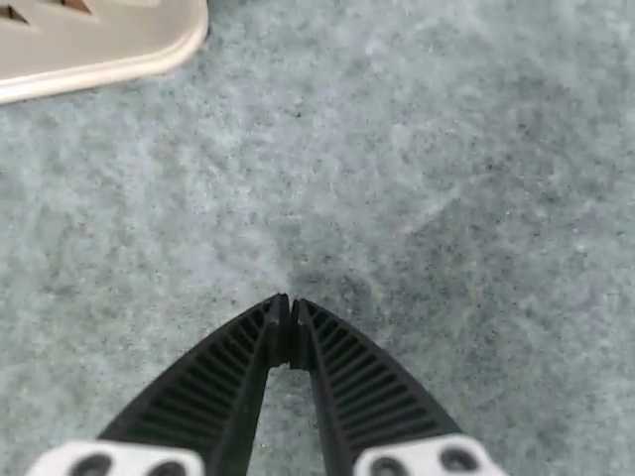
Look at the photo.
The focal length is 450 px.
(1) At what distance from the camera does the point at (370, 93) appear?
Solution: The camera is 15.8 cm from the point at (370, 93).
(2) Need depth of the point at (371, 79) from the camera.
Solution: Roughly 15.8 cm from the viewpoint.
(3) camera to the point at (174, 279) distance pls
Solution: Looks like 14.9 cm.
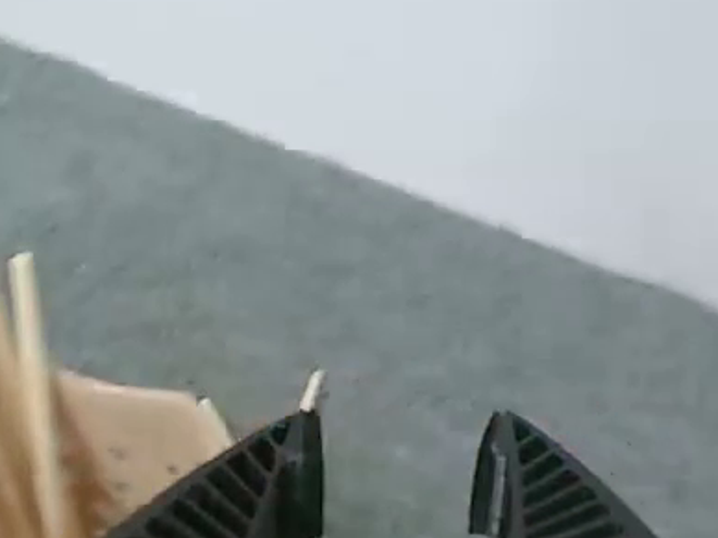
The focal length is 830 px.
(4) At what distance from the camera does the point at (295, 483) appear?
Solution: The camera is 11.7 cm from the point at (295, 483).
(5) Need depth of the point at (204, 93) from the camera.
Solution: Roughly 59.0 cm from the viewpoint.
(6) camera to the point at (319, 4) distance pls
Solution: Looks like 52.5 cm.
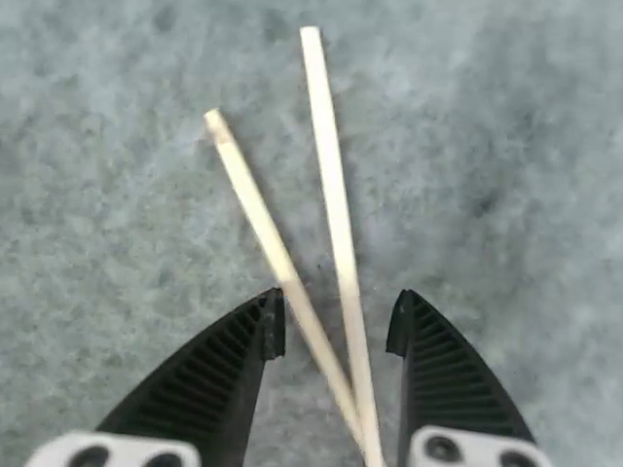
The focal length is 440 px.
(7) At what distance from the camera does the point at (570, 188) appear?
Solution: The camera is 13.4 cm from the point at (570, 188).
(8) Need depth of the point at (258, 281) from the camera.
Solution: Roughly 12.8 cm from the viewpoint.
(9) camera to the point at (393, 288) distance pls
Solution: Looks like 13.6 cm.
